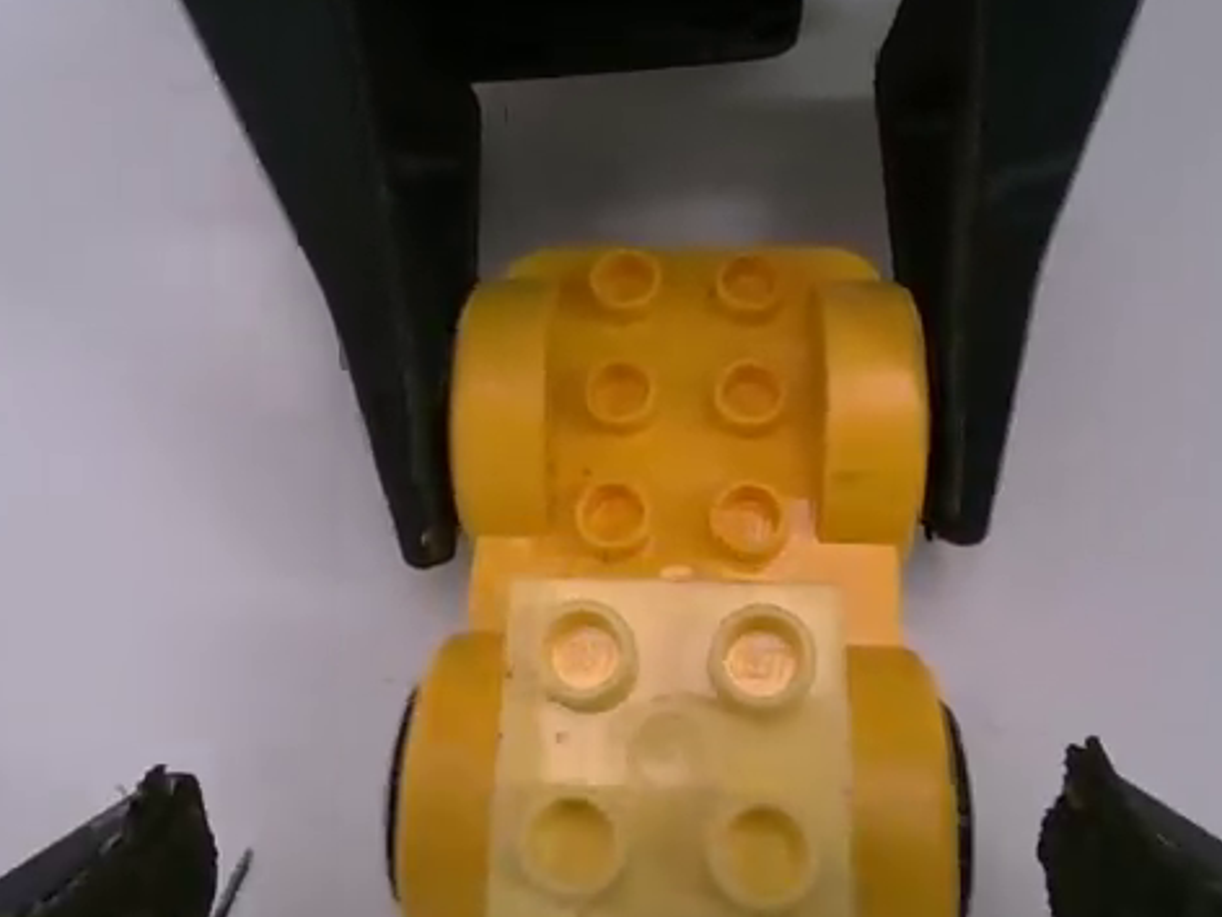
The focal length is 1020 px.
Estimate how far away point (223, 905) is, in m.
0.129
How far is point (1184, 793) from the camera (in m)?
0.127
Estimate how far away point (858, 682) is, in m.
0.103
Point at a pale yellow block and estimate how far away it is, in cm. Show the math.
Location: (674, 830)
Edges: (493, 827), (850, 827)
Span in pixels = 850 − 493 = 357 px
Physical span ≈ 3.3 cm
Depth = focal length × physical span ÷ span in pixels = 1020 × 3.3 ÷ 357 = 9.4 cm
